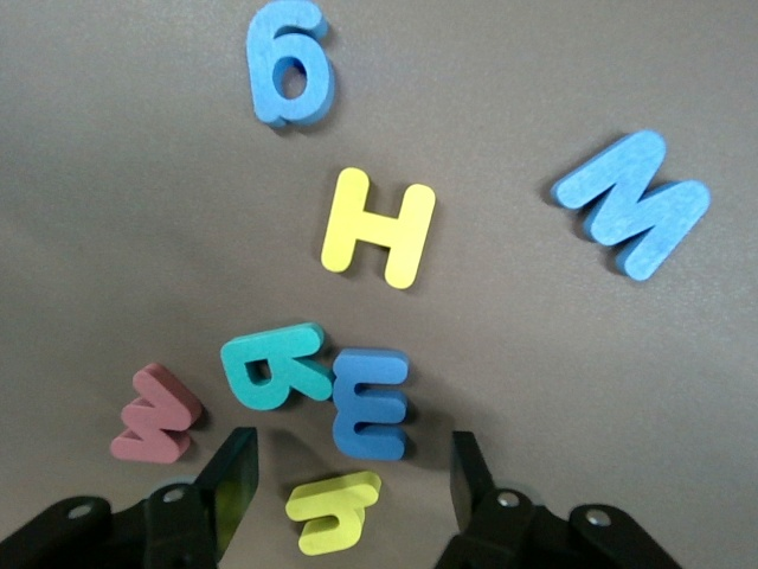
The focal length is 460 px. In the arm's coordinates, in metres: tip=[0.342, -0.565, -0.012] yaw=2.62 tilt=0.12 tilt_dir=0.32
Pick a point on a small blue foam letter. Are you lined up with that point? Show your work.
Small blue foam letter: at (286, 30)
Going straight down, the gripper lands at: (353, 463)
Error right in the picture ≈ -0.014 m
Error up in the picture ≈ 0.142 m
Picture right, in the arm's axes = (cos(yaw), sin(yaw)) = (cos(2.62), sin(2.62)) = (-0.867, 0.498)
Picture up, in the arm's axes = (-sin(yaw), cos(yaw)) = (-0.498, -0.867)
Move = error right × picture right + error up × picture up = -0.014 × (-0.867, 0.498) + 0.142 × (-0.498, -0.867) = (-0.059, -0.130) m
New position = tip + move = (0.342, -0.565) + (-0.059, -0.130) = (0.283, -0.695) m
Distance to move = √((-0.059)² + (-0.130)²) = 0.143 m
Lined up (within 0.02 m)? 0.143 ≥ 0.02, so no
